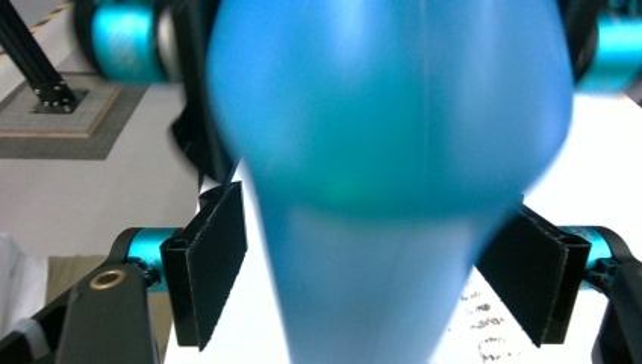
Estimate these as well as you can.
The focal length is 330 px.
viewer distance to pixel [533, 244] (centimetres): 6.8
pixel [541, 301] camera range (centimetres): 6.7
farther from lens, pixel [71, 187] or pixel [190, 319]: pixel [71, 187]
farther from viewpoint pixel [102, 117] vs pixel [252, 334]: pixel [102, 117]
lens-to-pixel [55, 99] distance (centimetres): 112.4
